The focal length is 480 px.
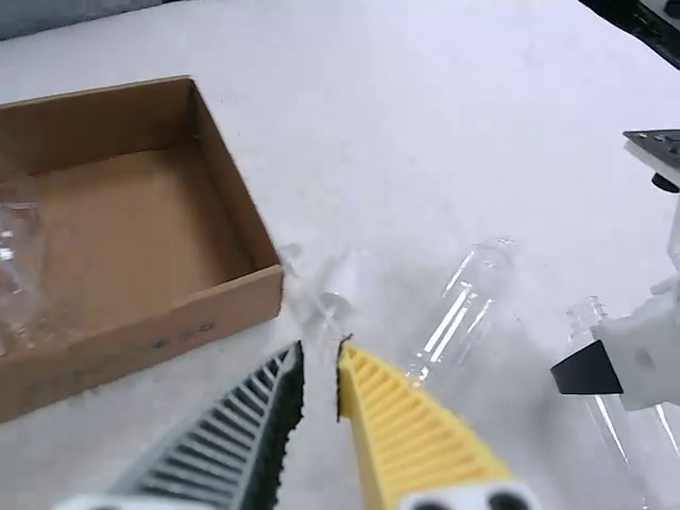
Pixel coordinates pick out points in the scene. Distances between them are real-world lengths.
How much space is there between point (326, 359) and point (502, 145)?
231 millimetres

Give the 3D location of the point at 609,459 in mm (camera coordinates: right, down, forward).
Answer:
(150, 114, 269)

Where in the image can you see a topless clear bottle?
(458,306)

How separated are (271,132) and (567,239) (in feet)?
0.746

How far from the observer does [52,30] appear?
388 millimetres

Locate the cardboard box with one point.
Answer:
[128,211]

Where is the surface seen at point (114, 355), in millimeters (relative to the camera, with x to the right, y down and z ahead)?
(-108, 47, 229)

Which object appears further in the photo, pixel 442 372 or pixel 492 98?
pixel 492 98

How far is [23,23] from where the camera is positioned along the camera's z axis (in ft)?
1.231

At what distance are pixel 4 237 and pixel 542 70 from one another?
45.8cm

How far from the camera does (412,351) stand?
0.277m

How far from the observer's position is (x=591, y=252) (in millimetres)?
344

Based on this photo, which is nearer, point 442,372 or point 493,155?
point 442,372

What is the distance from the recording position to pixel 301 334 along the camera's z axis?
0.901 ft

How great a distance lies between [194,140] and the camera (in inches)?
13.30

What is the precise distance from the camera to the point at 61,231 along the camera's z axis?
0.285 meters

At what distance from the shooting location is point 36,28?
38.3cm

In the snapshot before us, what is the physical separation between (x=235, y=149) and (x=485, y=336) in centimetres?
20.9
